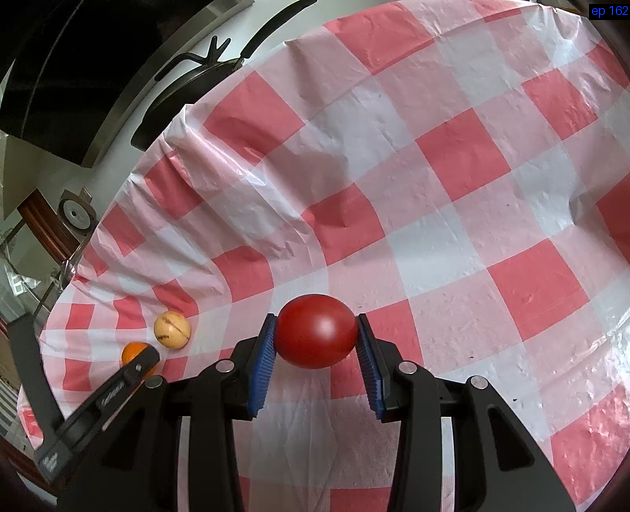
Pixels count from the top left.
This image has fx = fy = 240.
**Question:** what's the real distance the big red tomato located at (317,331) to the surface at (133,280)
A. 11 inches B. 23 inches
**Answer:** A

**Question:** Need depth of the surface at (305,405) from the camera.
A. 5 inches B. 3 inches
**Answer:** A

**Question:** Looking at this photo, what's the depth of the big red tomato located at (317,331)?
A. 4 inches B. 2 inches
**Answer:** A

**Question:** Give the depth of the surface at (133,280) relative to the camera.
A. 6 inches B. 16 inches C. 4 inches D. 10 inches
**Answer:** D

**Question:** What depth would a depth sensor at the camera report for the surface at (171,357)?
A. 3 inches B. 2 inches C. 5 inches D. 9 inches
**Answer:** D

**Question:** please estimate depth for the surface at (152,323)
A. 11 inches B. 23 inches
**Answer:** A

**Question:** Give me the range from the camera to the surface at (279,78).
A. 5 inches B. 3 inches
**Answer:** A

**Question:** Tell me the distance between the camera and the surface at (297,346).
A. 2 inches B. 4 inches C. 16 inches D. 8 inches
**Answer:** B

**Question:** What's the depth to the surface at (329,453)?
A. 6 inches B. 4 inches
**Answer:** B

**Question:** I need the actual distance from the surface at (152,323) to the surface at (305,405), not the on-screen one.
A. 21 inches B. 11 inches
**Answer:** B

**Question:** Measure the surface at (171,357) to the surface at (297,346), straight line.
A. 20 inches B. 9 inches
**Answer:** B

